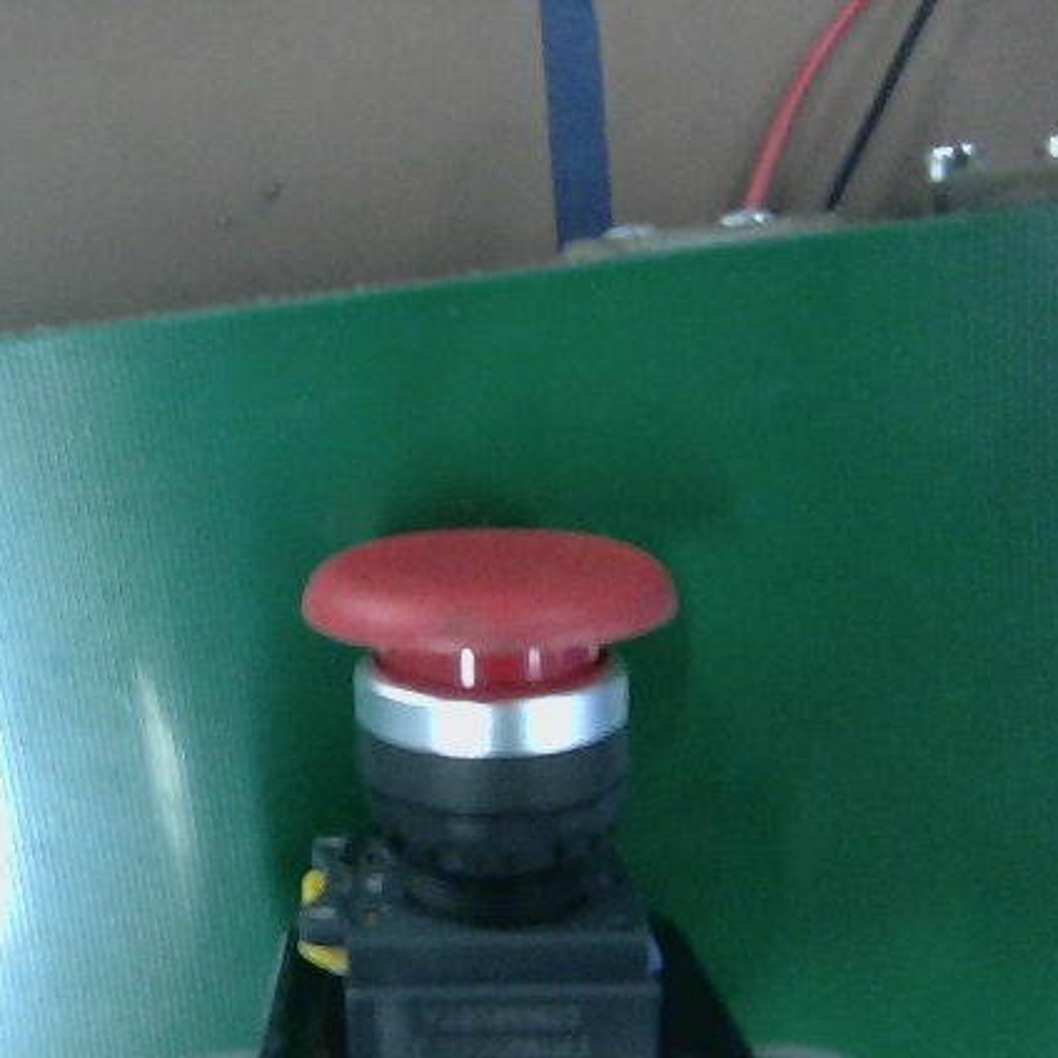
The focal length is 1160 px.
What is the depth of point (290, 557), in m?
0.145
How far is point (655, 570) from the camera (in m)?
0.132
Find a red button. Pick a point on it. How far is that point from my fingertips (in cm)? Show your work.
Where the fingertips would meet: pixel (482, 996), depth ~ 16.0 cm
Red button: pixel (495, 615), depth ~ 12.4 cm
Forward = object depth - fingertip depth = 12.4 - 16.0 = -3.6 cm
Right of the fingertips ~ -0.1 cm
Down from the fingertips ~ -5.4 cm
Total distance = sqrt(forward**2 + right**2 + down**2) = sqrt((-3.6)**2 + (-0.1)**2 + (-5.4)**2) = 6.5 cm
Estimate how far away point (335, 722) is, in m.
0.147
